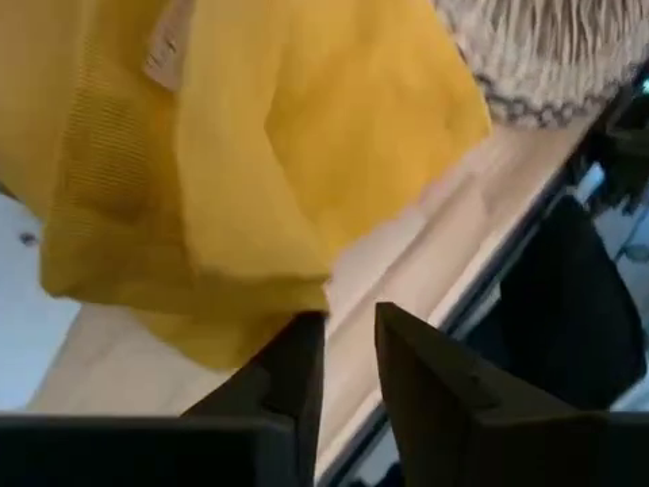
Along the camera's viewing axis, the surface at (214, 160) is 10.2 cm out.
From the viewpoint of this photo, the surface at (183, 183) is 9.9 cm away.
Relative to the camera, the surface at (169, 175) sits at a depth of 9.8 cm.
